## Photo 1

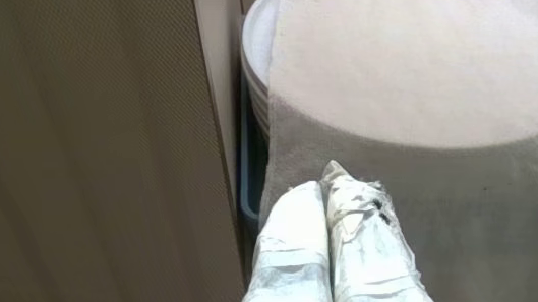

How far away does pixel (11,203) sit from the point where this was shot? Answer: 34.4 centimeters.
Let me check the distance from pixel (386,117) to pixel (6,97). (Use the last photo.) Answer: 20.7 centimeters.
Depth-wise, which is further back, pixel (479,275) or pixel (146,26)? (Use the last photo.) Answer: Pixel (479,275).
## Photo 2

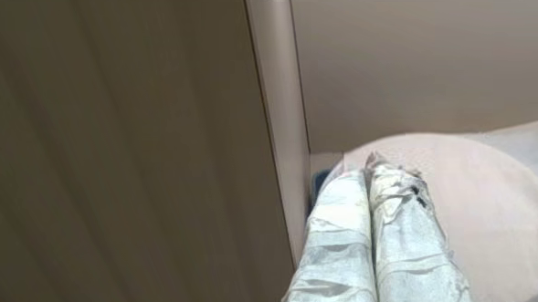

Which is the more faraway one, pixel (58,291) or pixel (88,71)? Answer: Pixel (58,291).
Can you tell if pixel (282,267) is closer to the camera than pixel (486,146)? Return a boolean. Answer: True
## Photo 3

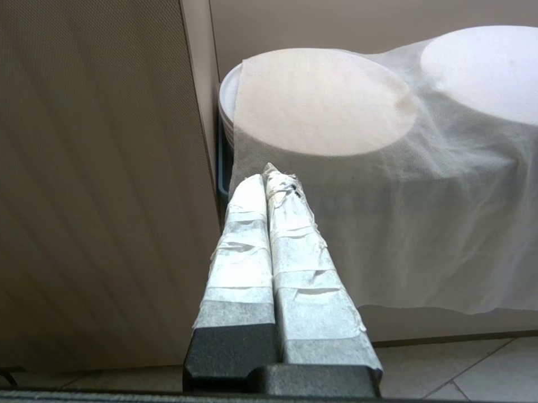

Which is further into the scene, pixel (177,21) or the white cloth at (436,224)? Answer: The white cloth at (436,224).
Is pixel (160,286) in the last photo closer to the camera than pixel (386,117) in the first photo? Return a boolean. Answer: False
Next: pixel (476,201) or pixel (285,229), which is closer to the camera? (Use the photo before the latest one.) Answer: Pixel (285,229).
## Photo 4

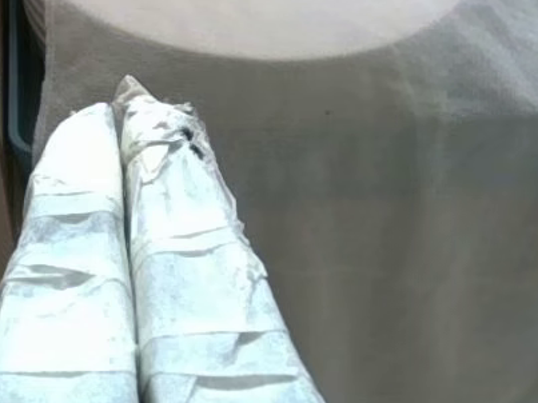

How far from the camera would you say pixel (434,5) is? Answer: 42.0 centimeters.
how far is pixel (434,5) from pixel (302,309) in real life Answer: 16.8 centimeters.
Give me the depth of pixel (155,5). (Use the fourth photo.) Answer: 38.7 centimeters.
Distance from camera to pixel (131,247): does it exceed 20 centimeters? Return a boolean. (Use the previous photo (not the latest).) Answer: True
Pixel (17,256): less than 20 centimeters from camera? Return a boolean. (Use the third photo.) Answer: False
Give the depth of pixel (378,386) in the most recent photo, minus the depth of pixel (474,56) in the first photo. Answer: 11.6 centimeters.
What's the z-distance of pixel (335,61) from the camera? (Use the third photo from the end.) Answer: 72.3 centimeters.
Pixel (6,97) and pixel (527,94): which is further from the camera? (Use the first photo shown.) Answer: Pixel (527,94).
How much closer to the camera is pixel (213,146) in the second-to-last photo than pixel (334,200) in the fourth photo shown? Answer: 6.4 centimeters.
